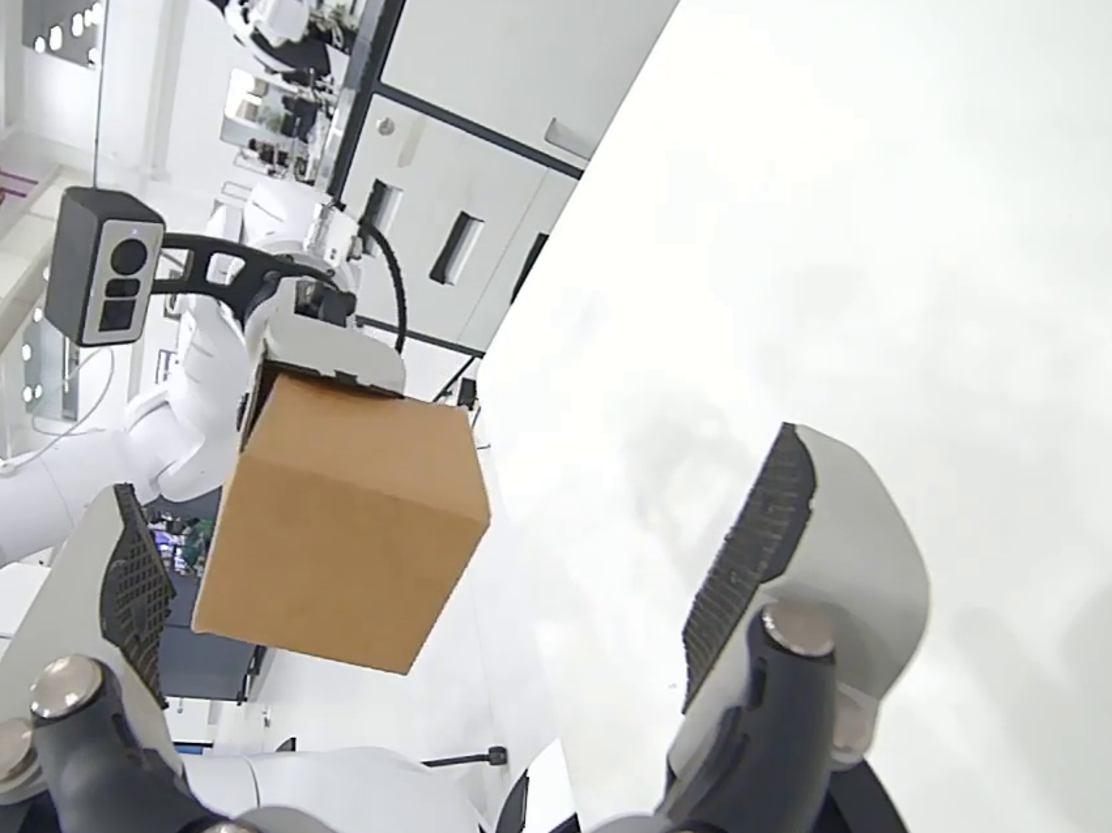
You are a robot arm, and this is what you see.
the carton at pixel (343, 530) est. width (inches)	3.2
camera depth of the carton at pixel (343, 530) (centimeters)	20.0
